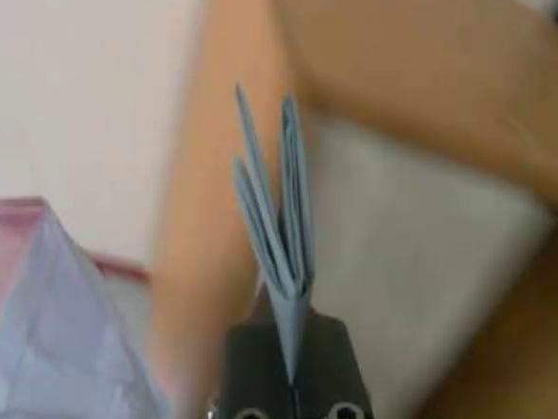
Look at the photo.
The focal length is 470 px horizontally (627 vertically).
Input: Depth to the spot at pixel column 458, row 2, please.
[a] 145.0 centimetres
[b] 81.9 centimetres
[c] 26.1 centimetres
[d] 46.3 centimetres
Output: d
Input: Guess how far the spot at pixel column 80, row 131 is from the lens.
[a] 33.0 centimetres
[b] 58.2 centimetres
Output: b
Input: is the camera less than 29 centimetres away from the spot at pixel column 106, row 6
[a] Yes
[b] No
Output: b
